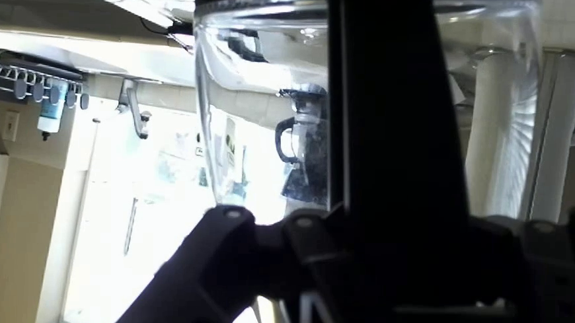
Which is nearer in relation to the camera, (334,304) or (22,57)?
(334,304)

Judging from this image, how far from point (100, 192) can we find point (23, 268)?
472 mm

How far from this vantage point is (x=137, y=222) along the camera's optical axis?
220.5 centimetres

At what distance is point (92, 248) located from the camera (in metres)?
2.276

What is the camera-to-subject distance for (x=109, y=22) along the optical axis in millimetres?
1055

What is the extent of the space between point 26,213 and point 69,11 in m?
1.405

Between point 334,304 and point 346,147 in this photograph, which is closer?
point 334,304

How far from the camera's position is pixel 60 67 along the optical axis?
1822mm

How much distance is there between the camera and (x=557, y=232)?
0.394ft

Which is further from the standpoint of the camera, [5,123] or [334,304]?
[5,123]

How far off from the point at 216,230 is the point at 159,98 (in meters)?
1.825

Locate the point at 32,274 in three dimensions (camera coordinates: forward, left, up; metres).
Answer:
(2.170, 1.134, -0.502)

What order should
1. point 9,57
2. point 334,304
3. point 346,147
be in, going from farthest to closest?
1. point 9,57
2. point 346,147
3. point 334,304

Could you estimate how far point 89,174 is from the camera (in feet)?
7.319

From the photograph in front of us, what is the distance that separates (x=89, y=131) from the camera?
85.04 inches

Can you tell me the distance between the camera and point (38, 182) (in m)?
2.156

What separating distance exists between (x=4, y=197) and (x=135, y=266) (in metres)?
0.692

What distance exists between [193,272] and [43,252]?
232.6 cm

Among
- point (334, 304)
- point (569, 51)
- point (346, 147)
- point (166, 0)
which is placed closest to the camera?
point (334, 304)

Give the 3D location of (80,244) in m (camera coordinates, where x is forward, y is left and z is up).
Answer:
(2.271, 0.964, -0.388)

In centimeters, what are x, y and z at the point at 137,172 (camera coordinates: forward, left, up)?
(217.3, 67.2, -5.0)

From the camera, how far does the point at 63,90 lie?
6.235 feet

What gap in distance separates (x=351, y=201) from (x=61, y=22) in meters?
1.171
